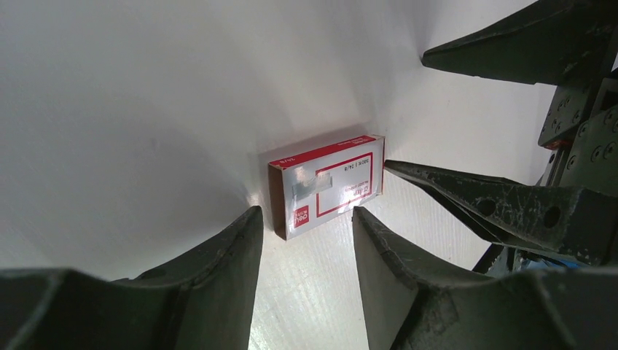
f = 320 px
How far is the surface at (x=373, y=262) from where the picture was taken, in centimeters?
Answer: 9.7
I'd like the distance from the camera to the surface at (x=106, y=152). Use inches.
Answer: 4.3
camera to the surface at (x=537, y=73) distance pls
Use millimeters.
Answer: 178
